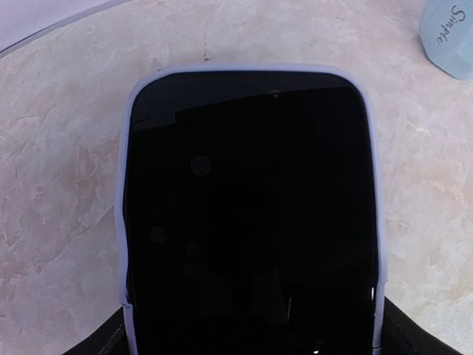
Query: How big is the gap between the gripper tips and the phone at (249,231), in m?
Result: 0.041m
